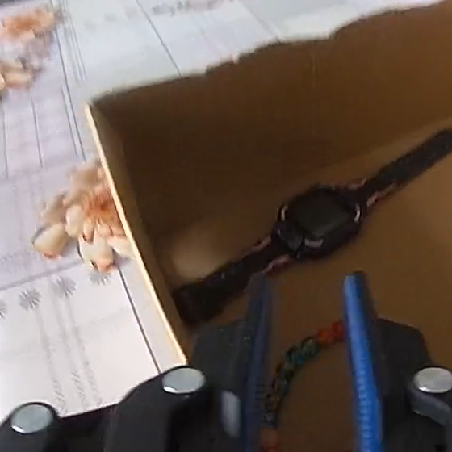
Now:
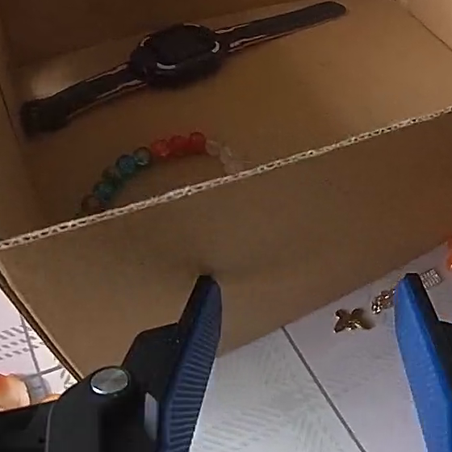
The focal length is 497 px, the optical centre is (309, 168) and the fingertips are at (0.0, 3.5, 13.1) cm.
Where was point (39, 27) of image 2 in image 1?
[174, 201]
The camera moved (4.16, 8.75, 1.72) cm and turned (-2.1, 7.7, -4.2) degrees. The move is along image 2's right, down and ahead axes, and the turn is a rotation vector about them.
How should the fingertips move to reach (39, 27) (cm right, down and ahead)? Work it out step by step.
Match in image 1: (174, 201)
Lens distortion: too large to triangulate
Depth by eye ≈ 25.5 cm
Right of the camera ≈ -16.0 cm
Down from the camera ≈ -8.4 cm
From the fingertips = (right, down, depth) - fingertips = (-16.0, -8.4, 25.5) - (0.0, 3.5, 13.1) = (-16.0, -11.9, 12.4) cm
Would closing now pinch that exact spot? no
